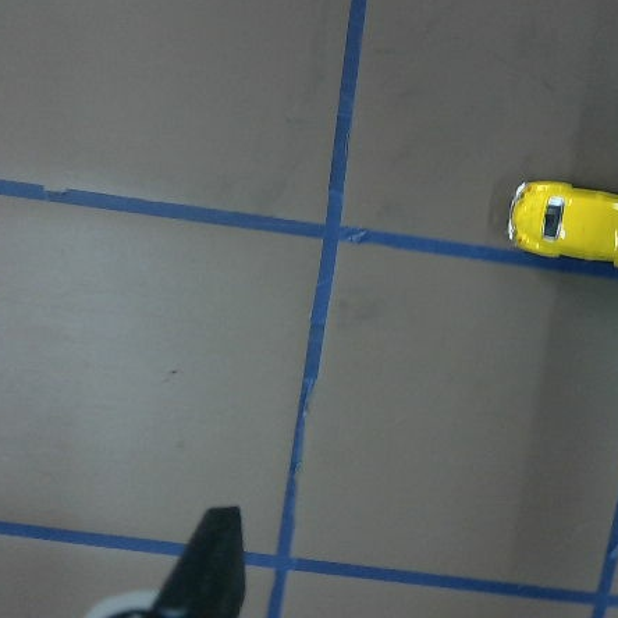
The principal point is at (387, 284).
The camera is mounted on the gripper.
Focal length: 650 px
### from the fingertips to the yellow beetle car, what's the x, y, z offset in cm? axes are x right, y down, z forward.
(11.7, -9.3, 24.8)

